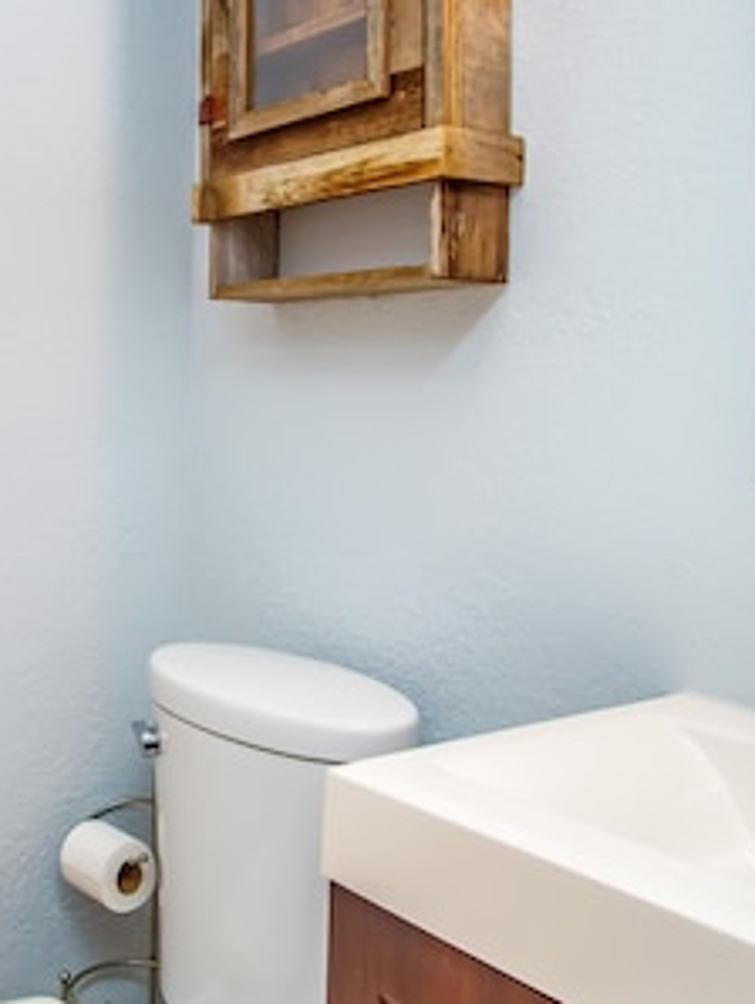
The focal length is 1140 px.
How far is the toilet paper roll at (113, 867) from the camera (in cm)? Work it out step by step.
Edge pixels: (58, 865), (155, 865)
Actual span ≈ 11.9 cm
Apparent span = 155 − 58 = 97 px
Distance from the camera = focal length × actual span / apparent span = 1140 × 11.9 / 97 = 139.9 cm
